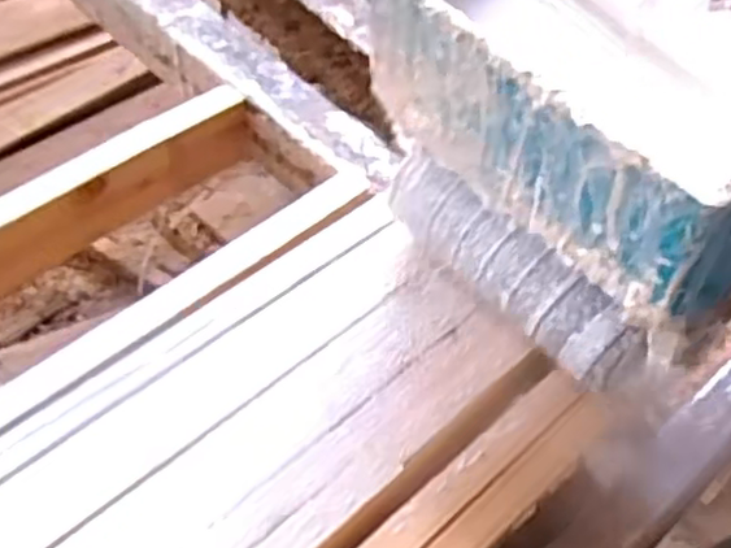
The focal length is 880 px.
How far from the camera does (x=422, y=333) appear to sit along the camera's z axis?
1.479 ft

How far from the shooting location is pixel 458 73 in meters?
0.354

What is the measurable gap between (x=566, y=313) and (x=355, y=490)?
4.92 inches

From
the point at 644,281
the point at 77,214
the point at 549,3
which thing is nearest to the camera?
the point at 644,281

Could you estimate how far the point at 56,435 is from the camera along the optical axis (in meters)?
0.408

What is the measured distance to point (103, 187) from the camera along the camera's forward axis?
53.8cm

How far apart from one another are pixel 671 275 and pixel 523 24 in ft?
0.498

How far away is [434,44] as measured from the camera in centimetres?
35.5

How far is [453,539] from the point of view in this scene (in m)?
0.385

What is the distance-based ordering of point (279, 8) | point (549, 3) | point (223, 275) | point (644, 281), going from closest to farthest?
point (644, 281)
point (549, 3)
point (223, 275)
point (279, 8)

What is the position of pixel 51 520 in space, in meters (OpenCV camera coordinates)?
(-0.132, 0.104, 0.383)

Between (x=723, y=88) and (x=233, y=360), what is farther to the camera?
(x=233, y=360)

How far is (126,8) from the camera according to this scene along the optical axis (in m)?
0.653

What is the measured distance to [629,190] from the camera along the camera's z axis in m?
0.303

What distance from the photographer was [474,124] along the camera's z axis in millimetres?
362

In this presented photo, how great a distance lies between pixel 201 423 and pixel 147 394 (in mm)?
31

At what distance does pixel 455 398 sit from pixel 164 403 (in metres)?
0.137

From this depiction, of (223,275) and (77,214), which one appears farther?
(77,214)

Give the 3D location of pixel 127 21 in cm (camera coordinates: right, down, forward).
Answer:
(-17.0, -18.2, 66.0)

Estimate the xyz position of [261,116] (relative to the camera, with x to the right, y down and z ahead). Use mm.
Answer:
(-65, -100, 573)

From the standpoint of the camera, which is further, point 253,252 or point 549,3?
point 253,252

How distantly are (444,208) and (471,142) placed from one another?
64mm

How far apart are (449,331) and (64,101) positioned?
5.111 ft
